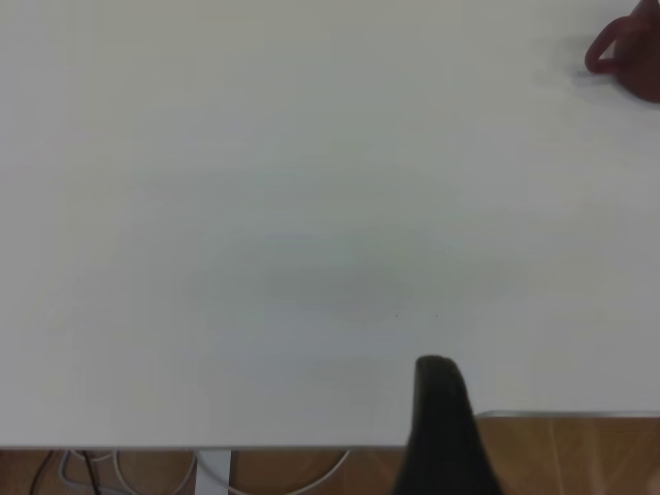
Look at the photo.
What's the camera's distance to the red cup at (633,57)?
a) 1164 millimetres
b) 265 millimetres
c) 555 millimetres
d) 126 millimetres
c)

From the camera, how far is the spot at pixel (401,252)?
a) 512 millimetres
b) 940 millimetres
a)

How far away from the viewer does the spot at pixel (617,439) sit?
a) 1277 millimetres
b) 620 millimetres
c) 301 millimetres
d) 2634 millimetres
a)

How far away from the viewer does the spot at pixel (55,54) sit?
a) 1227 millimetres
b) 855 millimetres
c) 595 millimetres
c)

